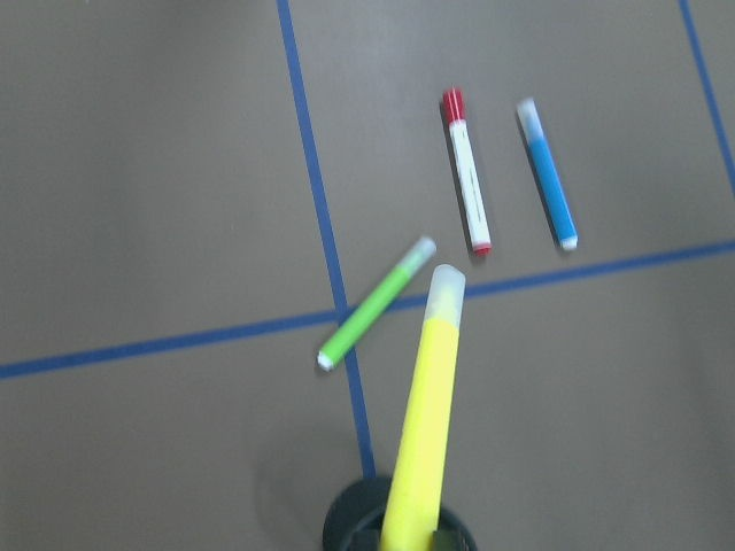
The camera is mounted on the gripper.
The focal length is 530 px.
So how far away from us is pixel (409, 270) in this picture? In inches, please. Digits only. 16.9
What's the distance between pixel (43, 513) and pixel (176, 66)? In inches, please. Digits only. 13.9
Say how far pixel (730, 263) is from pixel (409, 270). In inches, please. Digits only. 11.9
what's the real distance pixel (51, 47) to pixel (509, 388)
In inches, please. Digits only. 18.1
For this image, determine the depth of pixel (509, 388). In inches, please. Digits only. 17.2
